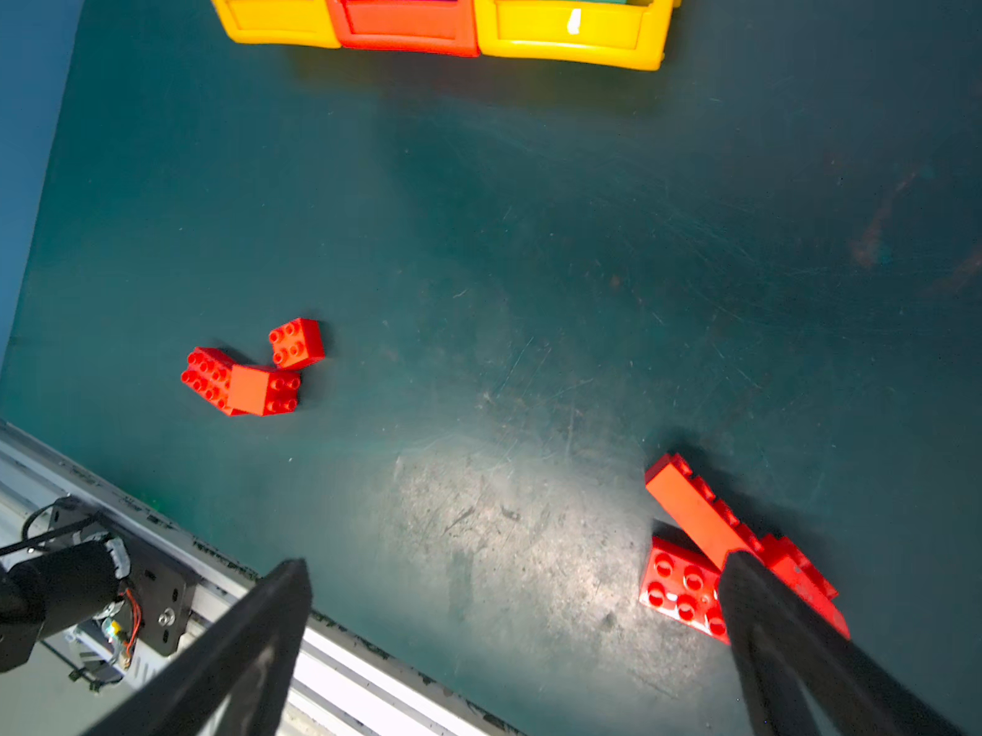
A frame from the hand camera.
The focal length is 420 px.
The way the red lego at (296, 341) must go, vertically in the frame, to land at the yellow bin at (540, 29) is up.
from the camera's view, the red lego at (296, 341) is, relative to the yellow bin at (540, 29), on the left.
